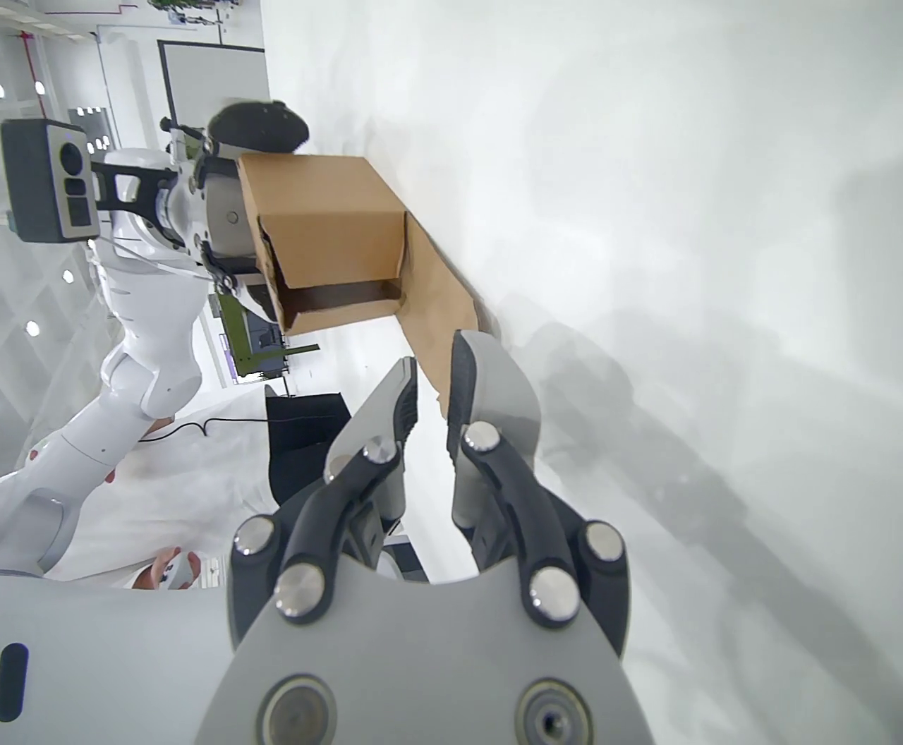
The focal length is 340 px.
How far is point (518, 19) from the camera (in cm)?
9.7
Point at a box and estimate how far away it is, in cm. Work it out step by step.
Pixel: (340, 249)
Edges: (283, 333), (418, 224)
Size in pixels = √((418 − 283)² + (333 − 224)²) = 174 px
True size ≈ 9.9 cm
Depth = focal length × true size / size in pixels = 340 × 9.9 / 174 = 19.3 cm
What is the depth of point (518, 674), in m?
0.05
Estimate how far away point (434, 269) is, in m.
0.17
